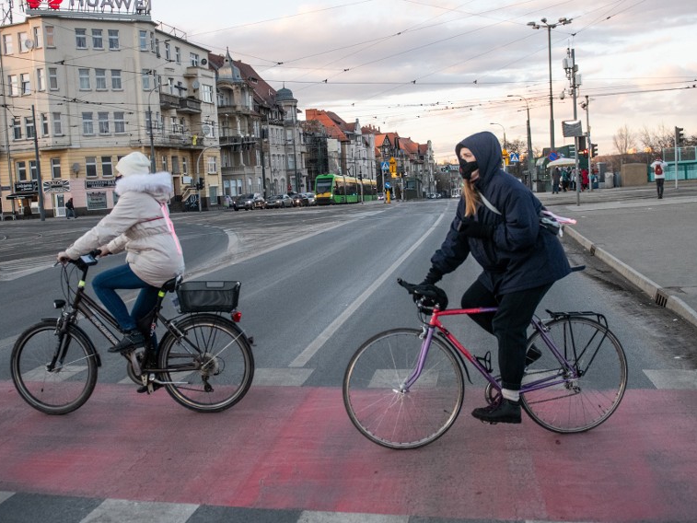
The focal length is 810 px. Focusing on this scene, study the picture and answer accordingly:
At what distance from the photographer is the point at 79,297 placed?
587 cm

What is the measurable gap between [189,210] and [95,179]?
9.70 metres

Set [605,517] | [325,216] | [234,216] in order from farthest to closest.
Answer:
[234,216] → [325,216] → [605,517]

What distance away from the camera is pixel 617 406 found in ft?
17.4

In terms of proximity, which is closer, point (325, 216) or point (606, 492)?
point (606, 492)

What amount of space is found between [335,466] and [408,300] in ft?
20.3

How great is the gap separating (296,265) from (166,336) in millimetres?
9994

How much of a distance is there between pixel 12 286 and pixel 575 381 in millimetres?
12507

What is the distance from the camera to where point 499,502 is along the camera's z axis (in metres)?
4.03

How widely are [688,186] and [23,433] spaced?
51.1 metres

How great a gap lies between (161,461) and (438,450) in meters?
1.64

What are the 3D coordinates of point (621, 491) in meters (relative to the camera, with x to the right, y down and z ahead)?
(1.39, 1.17, 4.14)

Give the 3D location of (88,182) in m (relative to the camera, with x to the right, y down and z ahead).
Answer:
(-21.66, -6.57, 67.63)

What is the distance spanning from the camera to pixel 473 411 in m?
4.94

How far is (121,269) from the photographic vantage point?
5698 millimetres

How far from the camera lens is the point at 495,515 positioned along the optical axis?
389 centimetres

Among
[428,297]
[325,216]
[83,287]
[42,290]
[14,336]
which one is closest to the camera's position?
[428,297]

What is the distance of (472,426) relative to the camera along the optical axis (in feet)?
17.4

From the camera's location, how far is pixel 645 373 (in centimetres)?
662

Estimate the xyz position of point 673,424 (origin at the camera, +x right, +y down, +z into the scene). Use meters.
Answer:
(2.08, 1.04, 5.22)

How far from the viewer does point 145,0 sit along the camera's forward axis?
69292 millimetres

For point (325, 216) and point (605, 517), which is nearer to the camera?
point (605, 517)
